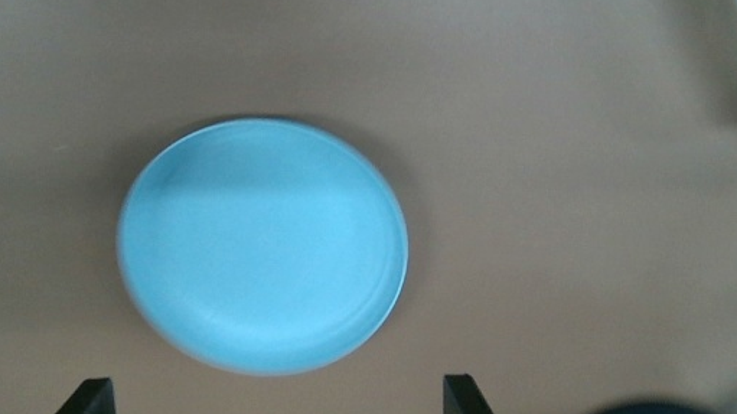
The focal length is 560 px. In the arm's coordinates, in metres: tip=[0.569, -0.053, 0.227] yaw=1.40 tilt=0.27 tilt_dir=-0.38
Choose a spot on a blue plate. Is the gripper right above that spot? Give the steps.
Blue plate: pixel (264, 245)
Spot straight below the gripper: (317, 142)
Offset right in the image ≈ -0.039 m
Offset up in the image ≈ -0.080 m
Image right, in the arm's axes = (cos(yaw), sin(yaw)) = (cos(1.40), sin(1.40)) = (0.170, 0.985)
Image up, in the arm's axes = (-sin(yaw), cos(yaw)) = (-0.985, 0.170)
Move = offset right · image right + offset up · image up = -0.039 · (0.170, 0.985) + (-0.080) · (-0.985, 0.170) = (0.072, -0.052) m
Goal = tip + move = (0.569, -0.053) + (0.072, -0.052) = (0.641, -0.105) m
Length of the move = √(0.072² + (-0.052)²) = 0.089 m
Lined up (within 0.02 m)? 0.089 ≥ 0.02, so no
